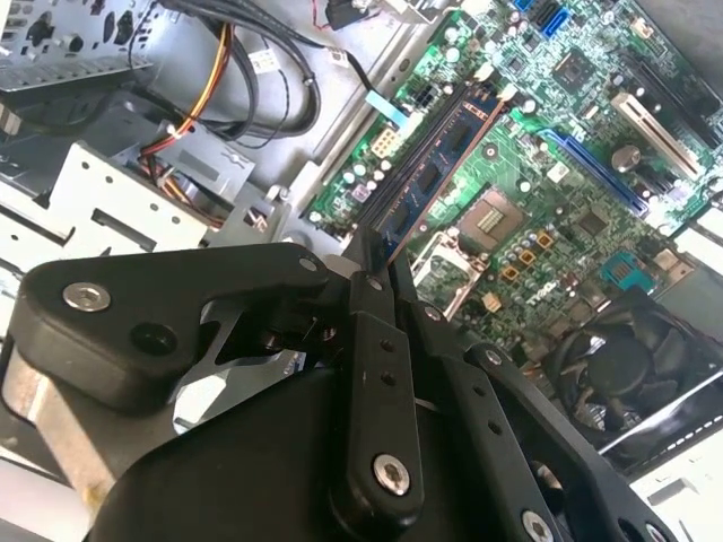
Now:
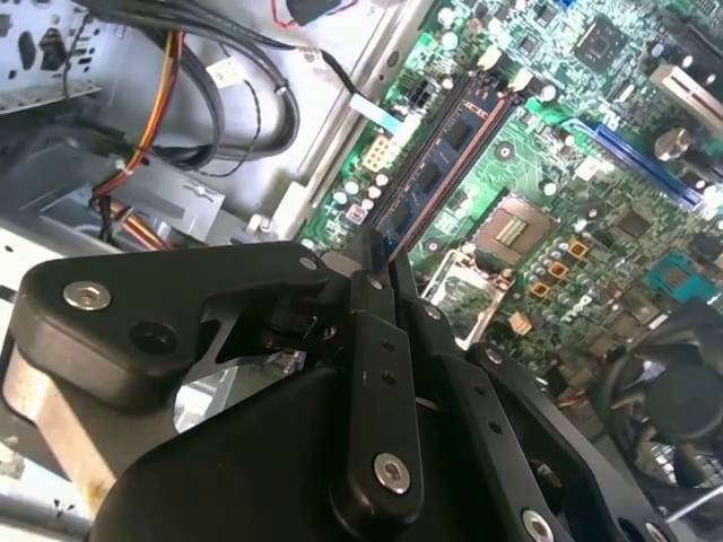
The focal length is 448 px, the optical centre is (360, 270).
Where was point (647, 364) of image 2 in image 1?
[593, 340]
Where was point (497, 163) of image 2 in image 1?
[483, 160]
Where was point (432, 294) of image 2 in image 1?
[418, 269]
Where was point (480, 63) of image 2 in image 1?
[476, 76]
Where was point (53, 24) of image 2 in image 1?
[130, 7]
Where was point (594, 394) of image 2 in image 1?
[547, 364]
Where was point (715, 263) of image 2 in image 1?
[654, 261]
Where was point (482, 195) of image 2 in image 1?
[469, 187]
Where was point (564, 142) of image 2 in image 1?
[539, 148]
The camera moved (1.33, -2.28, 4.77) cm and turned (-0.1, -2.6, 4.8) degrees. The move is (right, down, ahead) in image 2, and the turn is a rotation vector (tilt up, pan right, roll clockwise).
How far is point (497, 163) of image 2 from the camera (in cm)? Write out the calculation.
Same point in image 1: (483, 160)
Lens distortion: small
Without the rotation = (483, 160) rotated by (0.1, 2.6, -4.8) degrees = (495, 147)
Shift in y = 147 - 163 = -16 px
Pixels from centre = 147 - 270 = -123 px
Depth = (focal length * move down - pixels from centre * move ahead) / shift = (448 * (-2.28) - (-123) * 4.77) / (-16) = (-1021.44 - (-586.71)) / (-16) = -434.73 / (-16) = 27.2 cm
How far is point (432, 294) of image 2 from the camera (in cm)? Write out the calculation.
Same point in image 1: (418, 269)
Lens distortion: small
Without the rotation = (418, 269) rotated by (0.1, 2.6, -4.8) degrees = (438, 262)
Shift in y = 262 - 294 = -32 px
Pixels from centre = 262 - 270 = -8 px
Depth = (focal length * move down - pixels from centre * move ahead) / shift = (448 * (-2.28) - (-8) * 4.77) / (-32) = (-1021.44 - (-38.16)) / (-32) = -983.28 / (-32) = 30.7 cm
